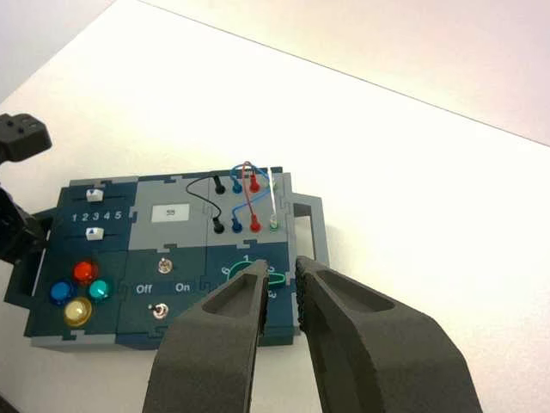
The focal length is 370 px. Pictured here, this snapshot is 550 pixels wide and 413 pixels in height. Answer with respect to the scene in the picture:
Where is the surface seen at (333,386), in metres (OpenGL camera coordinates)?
(0.017, -0.052, -0.106)

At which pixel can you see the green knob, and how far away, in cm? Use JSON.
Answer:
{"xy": [277, 280], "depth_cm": 42.2}

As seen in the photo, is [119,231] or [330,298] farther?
[119,231]

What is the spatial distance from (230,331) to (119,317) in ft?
1.26

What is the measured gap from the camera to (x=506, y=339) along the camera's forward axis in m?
0.48

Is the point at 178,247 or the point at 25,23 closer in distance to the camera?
the point at 178,247

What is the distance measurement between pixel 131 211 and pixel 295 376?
0.979 ft

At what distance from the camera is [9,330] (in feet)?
1.62

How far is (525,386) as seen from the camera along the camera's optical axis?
452 mm

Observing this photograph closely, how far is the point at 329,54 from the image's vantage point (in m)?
0.69

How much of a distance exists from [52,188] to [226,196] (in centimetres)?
33.7

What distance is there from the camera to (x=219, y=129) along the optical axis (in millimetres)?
651

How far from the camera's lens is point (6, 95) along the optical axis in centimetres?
70.1

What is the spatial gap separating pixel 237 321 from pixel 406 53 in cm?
64.0

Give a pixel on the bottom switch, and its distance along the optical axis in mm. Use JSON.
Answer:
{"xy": [160, 312], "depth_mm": 409}

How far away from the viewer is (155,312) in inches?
16.09

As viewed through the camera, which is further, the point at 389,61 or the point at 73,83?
the point at 73,83

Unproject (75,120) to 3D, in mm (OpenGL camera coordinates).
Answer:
(-376, 161, -671)

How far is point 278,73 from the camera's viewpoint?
710mm
